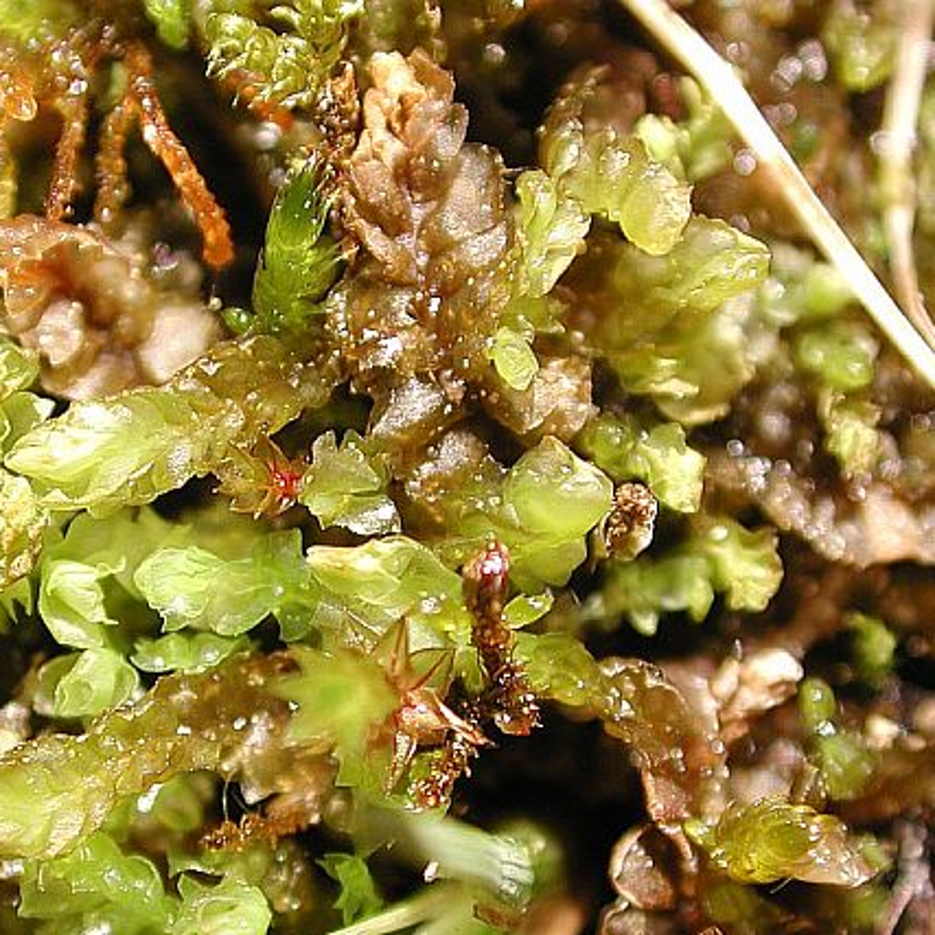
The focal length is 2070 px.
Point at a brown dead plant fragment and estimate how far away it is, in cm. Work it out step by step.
Pixel: (421, 255)
Endpoints: (417, 456), (421, 53)
Span in pixels = sqrt((421 - 417)^2 + (456 - 53)^2) = 403 px
True span ≈ 1.0 cm
Depth = focal length * true span / span in pixels = 2070 * 1.0 / 403 = 5.1 cm
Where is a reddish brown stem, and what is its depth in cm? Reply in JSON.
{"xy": [178, 160], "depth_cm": 5.3}
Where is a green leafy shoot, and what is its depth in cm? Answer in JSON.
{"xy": [104, 763], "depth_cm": 5.0}
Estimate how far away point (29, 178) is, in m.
0.05
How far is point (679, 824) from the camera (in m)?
0.05
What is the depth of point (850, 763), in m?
0.06
